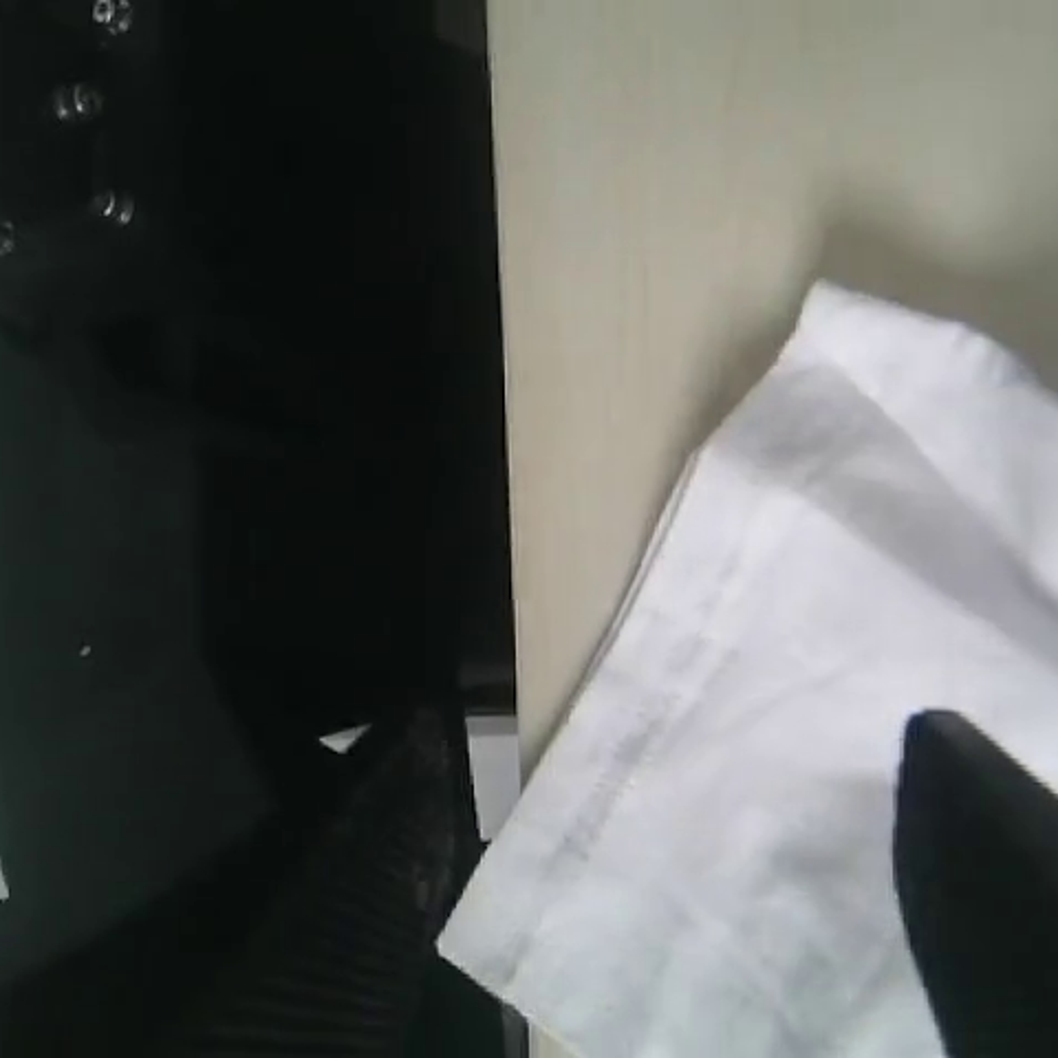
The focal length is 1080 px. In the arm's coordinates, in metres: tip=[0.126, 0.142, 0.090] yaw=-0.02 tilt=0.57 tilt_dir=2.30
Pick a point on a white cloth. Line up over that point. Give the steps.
White cloth: at (904, 534)
Where the gripper would land: (870, 686)
Gap right in the image ≈ 0.006 m
Gap up in the image ≈ 0.030 m
Image right, in the arm's axes = (cos(yaw), sin(yaw)) = (cos(-0.02), sin(-0.02)) = (1.000, -0.020)
Image up, in the arm's axes = (-sin(yaw), cos(yaw)) = (0.020, 1.000)
Move = gap right · image right + gap up · image up = 0.006 · (1.000, -0.020) + 0.030 · (0.020, 1.000) = (0.007, 0.030) m
Goal = tip + move = (0.126, 0.142) + (0.007, 0.030) = (0.133, 0.172) m
Distance to move = √(0.007² + 0.030²) = 0.031 m
Already lined up (within 0.02 m)? 0.031 ≥ 0.02, so no
